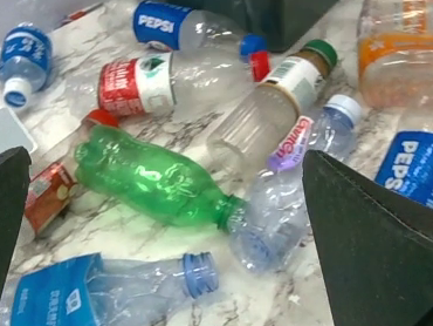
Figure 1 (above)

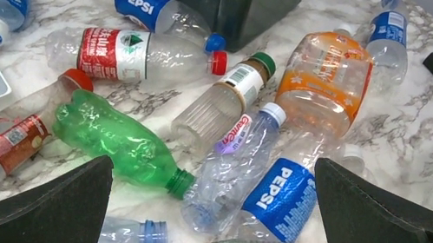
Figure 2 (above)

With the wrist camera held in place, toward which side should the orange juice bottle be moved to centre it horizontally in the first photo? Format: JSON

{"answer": "left"}

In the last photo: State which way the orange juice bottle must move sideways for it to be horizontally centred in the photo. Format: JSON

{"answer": "left"}

